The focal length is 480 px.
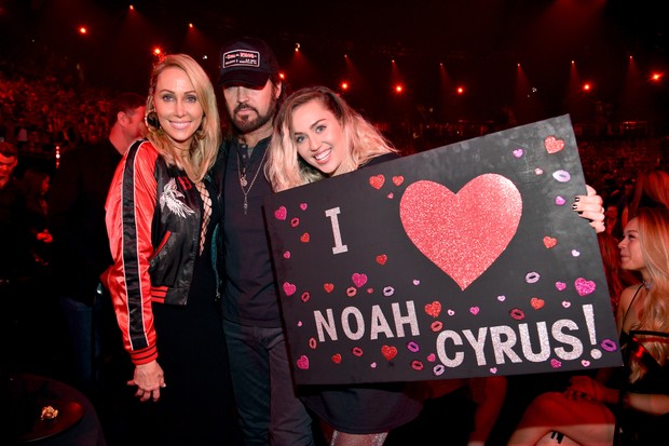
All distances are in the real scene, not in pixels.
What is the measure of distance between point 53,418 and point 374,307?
969 millimetres

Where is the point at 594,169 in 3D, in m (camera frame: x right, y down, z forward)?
(8.46, -1.76, 15.53)

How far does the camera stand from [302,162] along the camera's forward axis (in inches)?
83.3

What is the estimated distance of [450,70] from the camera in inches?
823

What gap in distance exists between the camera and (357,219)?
1.52 meters

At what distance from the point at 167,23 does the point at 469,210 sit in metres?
14.5

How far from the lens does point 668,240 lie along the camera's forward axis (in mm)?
2184

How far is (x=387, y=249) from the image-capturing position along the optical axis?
1495 mm

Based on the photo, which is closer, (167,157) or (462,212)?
(462,212)

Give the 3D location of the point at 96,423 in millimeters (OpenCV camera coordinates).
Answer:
(-673, 567, 1348)

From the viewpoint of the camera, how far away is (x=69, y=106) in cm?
837

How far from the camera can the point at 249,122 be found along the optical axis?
2258mm

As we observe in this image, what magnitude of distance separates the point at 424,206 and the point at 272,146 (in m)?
0.89

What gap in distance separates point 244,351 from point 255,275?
36 cm

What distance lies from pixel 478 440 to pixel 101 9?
43.3 feet

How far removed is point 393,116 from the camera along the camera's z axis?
1947cm

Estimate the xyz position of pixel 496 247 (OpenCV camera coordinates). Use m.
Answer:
(0.46, 0.07, 1.36)

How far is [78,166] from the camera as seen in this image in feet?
10.3

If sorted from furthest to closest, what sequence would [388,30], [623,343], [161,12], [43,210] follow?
1. [388,30]
2. [161,12]
3. [43,210]
4. [623,343]

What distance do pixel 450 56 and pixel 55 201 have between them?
19966mm

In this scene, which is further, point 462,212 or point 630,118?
point 630,118

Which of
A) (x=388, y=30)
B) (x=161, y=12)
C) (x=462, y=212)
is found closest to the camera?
(x=462, y=212)

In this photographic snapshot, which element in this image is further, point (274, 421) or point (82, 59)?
point (82, 59)
